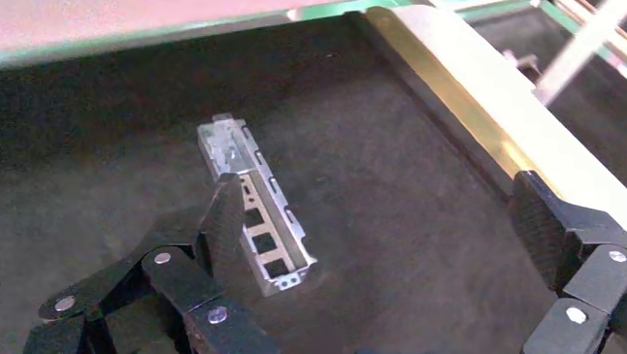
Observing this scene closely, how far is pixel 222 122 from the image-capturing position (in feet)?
1.007

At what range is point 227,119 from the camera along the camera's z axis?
309 mm

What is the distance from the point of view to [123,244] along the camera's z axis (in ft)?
0.833

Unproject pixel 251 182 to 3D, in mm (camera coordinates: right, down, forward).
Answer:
(-40, 4, 288)

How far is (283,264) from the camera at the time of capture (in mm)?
267

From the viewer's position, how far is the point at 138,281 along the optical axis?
111 mm

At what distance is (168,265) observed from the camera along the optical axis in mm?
108

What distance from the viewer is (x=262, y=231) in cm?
26.9

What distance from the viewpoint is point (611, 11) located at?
48.6cm

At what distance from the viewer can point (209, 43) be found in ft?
1.115
